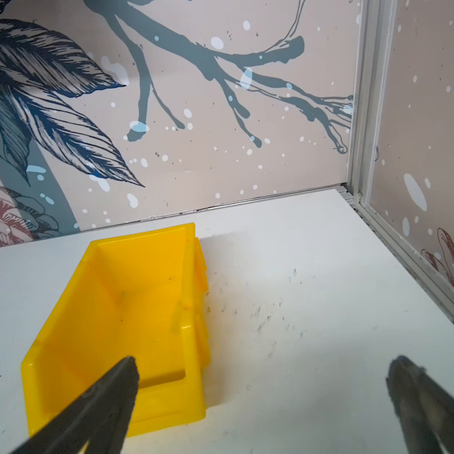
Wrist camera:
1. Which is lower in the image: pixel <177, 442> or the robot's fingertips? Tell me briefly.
In the image, pixel <177, 442> appears lower than the robot's fingertips.
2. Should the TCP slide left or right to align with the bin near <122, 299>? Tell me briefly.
left
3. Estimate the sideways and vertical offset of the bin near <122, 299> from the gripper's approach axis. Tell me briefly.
Move 17.1 cm to the left and 13.1 cm down.
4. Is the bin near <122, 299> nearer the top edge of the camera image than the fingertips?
Yes.
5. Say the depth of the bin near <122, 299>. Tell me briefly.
Estimated at 31.1 cm.
